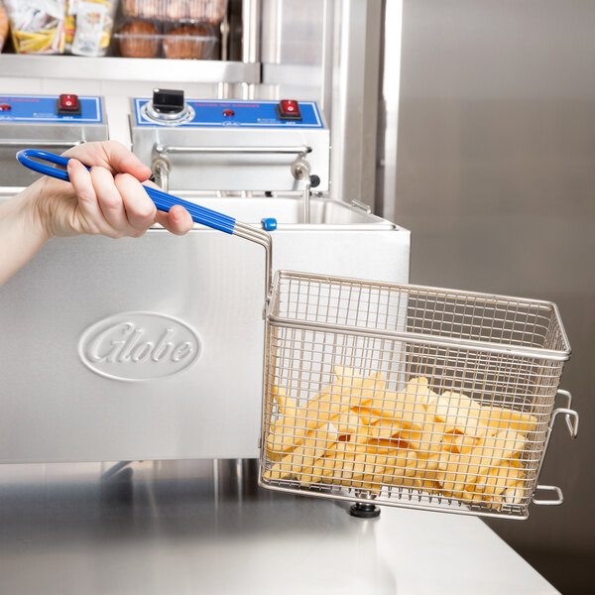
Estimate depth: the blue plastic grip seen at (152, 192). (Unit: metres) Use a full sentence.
The blue plastic grip seen at (152, 192) lies at roughly 0.804 metres from the camera.
